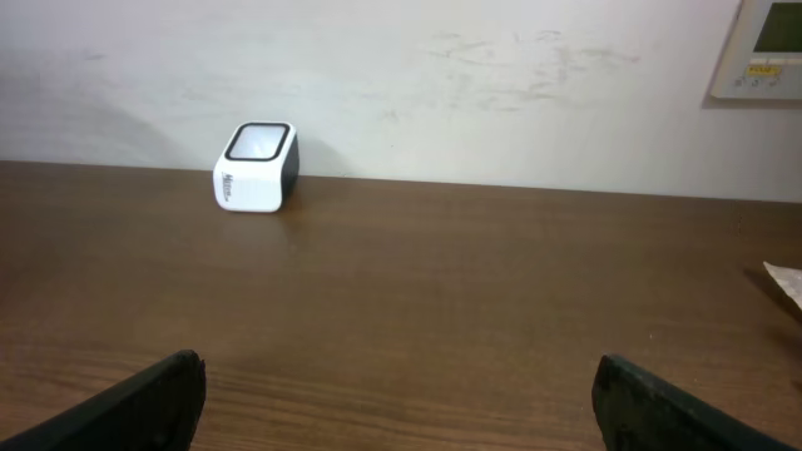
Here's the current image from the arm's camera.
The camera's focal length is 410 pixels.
Does the scanner located at (x=257, y=168) surpass 25 cm in width? (yes/no)

no

Please report the distance between the lens and the scanner located at (x=257, y=168). Answer in a sentence.

From the lens, the scanner located at (x=257, y=168) is about 51.9 cm away.

